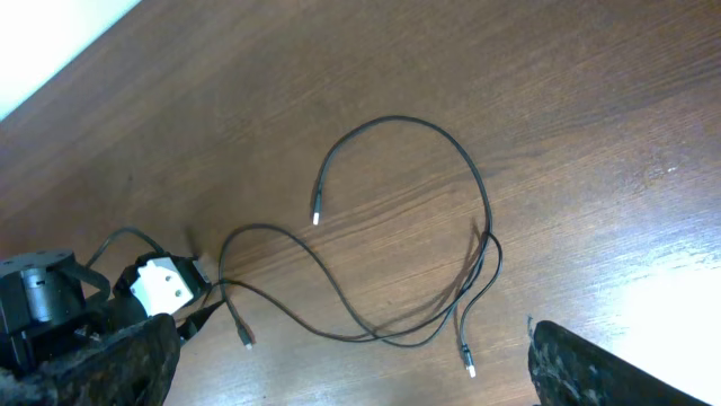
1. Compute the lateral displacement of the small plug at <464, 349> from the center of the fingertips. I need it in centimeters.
Right by 12.1 centimeters.
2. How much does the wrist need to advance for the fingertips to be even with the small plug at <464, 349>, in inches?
9.4 inches.
